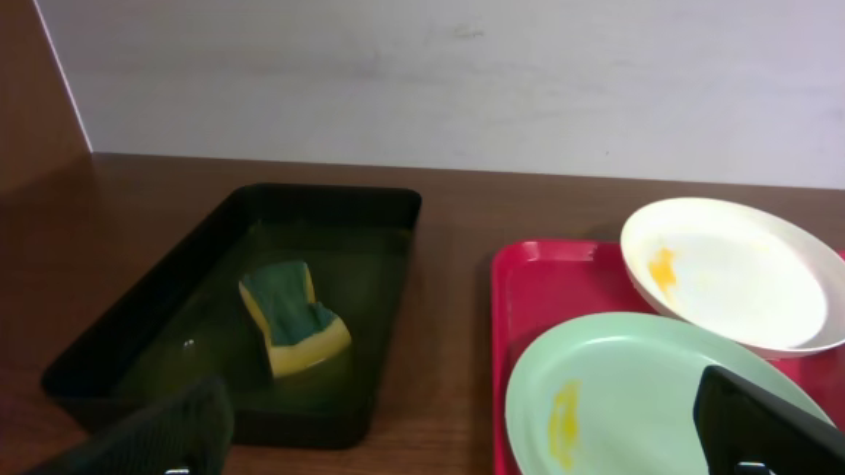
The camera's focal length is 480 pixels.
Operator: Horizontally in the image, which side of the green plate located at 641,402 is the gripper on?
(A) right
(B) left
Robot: B
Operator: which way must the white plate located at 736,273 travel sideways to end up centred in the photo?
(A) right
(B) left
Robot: B
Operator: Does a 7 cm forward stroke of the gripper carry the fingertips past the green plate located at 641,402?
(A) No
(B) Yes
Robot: A
